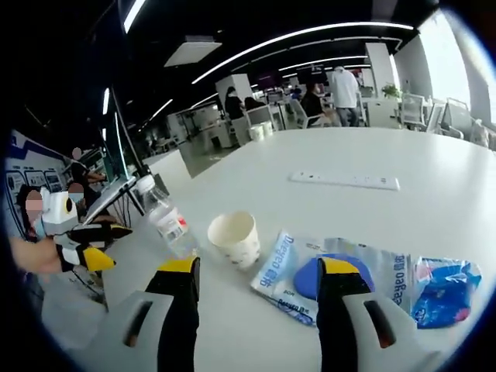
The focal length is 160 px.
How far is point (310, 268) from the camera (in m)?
0.195
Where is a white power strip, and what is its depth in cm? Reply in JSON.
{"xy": [307, 177], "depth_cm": 42.8}
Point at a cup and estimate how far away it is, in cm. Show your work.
Position in the image: (231, 232)
Edges: (222, 253), (254, 220)
Size in the image = √((254 − 222)² + (253 − 220)²) = 46 px
True size ≈ 6.2 cm
Depth = focal length × true size / size in the image = 160 × 6.2 / 46 = 21.6 cm
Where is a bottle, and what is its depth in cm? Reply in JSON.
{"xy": [163, 215], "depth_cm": 23.0}
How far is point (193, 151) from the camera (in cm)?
468.8
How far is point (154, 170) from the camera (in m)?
1.623
